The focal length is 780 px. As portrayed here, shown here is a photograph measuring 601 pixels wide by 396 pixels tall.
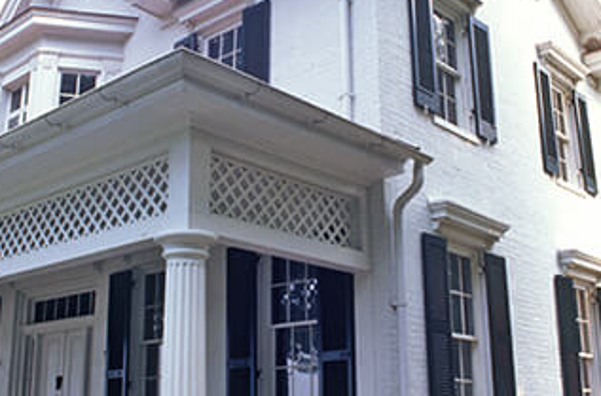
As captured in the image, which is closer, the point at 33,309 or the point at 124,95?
the point at 124,95

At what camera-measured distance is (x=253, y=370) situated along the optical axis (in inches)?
308

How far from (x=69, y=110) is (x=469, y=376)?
514cm

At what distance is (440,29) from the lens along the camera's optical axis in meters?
9.65

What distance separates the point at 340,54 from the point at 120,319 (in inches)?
162

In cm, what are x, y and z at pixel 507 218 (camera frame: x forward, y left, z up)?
(970, -253, -26)

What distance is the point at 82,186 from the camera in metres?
6.69

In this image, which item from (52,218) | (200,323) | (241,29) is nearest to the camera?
(200,323)

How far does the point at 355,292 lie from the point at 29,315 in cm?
589

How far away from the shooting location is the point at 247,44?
364 inches

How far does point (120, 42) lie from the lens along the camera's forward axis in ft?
36.8

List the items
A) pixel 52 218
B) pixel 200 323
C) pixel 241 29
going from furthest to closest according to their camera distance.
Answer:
pixel 241 29 > pixel 52 218 > pixel 200 323

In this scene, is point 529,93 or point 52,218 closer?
point 52,218

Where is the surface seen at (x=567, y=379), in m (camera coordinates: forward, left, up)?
(10.14, -3.41, -2.33)

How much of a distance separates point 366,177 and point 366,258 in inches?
30.3

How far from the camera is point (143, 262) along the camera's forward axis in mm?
9577

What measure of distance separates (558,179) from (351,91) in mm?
4537

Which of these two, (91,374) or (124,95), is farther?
(91,374)

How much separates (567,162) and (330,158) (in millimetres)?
6245

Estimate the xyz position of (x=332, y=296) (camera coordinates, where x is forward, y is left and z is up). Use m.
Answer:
(7.53, -0.31, -0.95)

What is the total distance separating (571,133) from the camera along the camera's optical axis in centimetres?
1217

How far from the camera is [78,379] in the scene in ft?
33.6

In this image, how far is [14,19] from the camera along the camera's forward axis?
1123 cm
